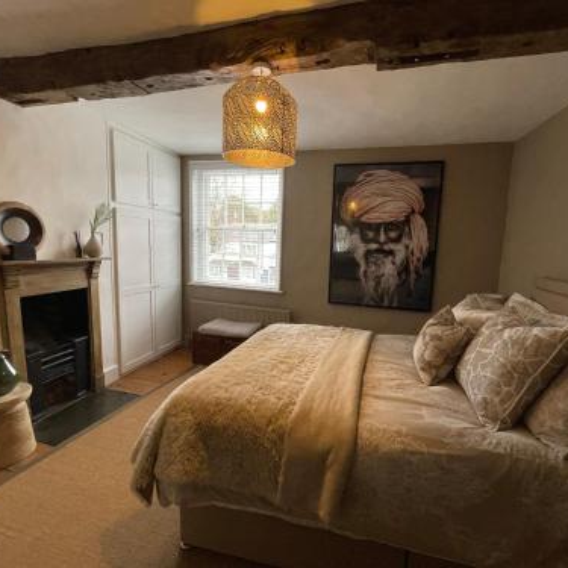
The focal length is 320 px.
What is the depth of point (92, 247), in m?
2.625
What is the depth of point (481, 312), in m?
2.424
